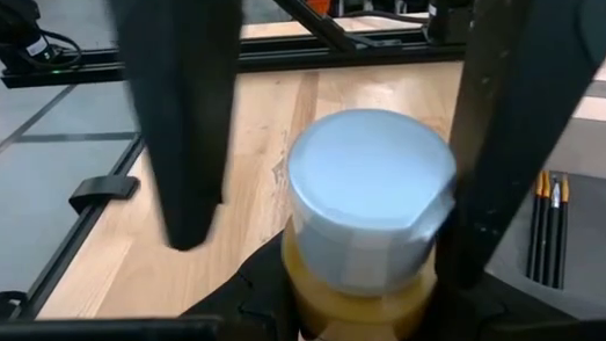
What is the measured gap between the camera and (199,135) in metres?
0.067

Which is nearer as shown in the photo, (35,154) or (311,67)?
(311,67)

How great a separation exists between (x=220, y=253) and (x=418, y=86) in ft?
1.007

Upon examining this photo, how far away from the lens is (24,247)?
1512mm

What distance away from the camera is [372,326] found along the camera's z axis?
7.1 cm

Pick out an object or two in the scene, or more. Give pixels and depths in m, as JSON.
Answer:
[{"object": "pale cap", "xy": [369, 187], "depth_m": 0.060}]

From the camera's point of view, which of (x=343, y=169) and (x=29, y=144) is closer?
(x=343, y=169)

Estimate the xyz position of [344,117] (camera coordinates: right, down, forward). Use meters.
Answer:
(0.008, -0.010, 0.070)

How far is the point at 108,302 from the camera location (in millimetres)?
268

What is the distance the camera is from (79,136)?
2.106 m

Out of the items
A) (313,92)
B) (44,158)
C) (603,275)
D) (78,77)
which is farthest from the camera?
(44,158)

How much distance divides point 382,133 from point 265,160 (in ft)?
1.025

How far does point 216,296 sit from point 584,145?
336mm

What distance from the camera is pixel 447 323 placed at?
0.069 metres

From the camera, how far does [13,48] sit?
1.717ft

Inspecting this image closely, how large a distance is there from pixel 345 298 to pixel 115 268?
0.272m

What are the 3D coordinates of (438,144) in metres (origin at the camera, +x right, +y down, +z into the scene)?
(0.024, -0.005, 0.065)

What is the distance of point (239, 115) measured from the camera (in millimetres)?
446
